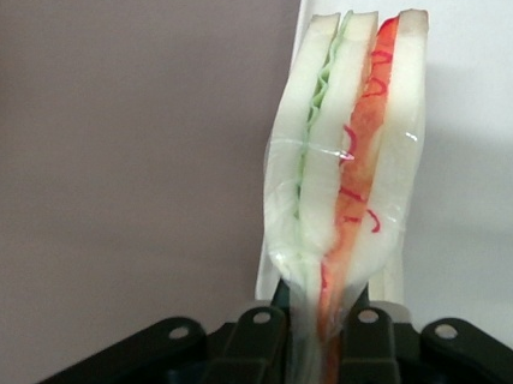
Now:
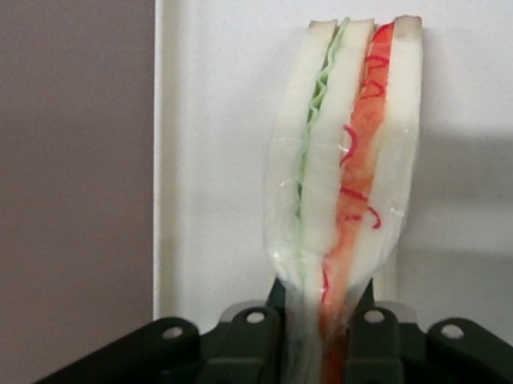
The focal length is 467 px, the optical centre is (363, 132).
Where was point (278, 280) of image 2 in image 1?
on the gripper
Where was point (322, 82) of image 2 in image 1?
moved
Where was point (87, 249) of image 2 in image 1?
[209, 195]
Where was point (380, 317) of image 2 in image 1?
on the gripper
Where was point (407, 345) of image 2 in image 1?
on the gripper
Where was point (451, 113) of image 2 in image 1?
[492, 121]
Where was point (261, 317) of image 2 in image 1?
on the gripper
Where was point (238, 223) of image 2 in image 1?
hidden
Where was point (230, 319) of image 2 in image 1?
on the gripper
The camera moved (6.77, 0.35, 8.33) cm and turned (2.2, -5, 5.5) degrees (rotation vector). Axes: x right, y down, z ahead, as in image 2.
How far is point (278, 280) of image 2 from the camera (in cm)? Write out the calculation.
Match in image 1: it moves with the camera, so can't triangulate
Depth by eye ≈ 13.7 cm
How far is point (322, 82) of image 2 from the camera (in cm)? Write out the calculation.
Match in image 1: it moved, so can't triangulate
Depth by eye ≈ 18.2 cm
